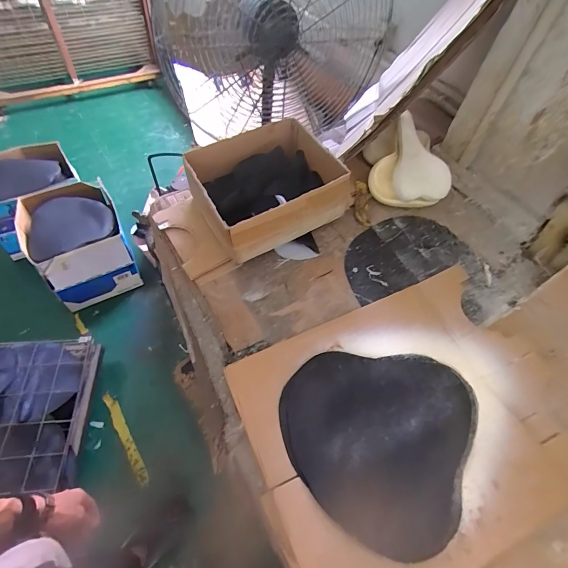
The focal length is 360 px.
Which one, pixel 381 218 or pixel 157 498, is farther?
pixel 157 498

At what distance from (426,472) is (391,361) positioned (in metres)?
0.210

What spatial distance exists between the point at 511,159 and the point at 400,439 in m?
0.762

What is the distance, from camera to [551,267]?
925 mm

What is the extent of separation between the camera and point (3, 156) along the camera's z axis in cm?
179.0

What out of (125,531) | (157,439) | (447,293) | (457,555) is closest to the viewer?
(457,555)

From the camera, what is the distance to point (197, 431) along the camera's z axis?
1.456m

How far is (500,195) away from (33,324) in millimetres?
2074

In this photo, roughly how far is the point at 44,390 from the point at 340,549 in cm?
116.1

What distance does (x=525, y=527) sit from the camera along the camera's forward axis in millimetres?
594

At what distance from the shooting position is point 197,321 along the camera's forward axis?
2.720 feet

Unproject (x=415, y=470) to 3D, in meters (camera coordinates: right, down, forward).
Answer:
(0.231, 0.329, 0.629)

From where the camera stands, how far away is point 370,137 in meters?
1.001

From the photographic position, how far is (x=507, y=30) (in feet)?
2.685

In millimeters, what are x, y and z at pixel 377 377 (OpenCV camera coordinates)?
(190, 190, 726)

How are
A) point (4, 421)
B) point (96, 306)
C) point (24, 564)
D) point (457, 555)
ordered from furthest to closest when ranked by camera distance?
point (96, 306)
point (4, 421)
point (457, 555)
point (24, 564)

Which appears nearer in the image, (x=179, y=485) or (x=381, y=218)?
(x=381, y=218)

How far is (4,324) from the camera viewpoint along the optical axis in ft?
5.996

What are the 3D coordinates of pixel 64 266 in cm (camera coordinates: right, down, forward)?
(-91.3, -7.5, 149.2)

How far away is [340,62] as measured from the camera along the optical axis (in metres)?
1.128

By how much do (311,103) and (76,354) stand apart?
128.0cm

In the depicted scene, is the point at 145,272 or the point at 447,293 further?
the point at 145,272

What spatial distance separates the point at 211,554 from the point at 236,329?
88.3 centimetres
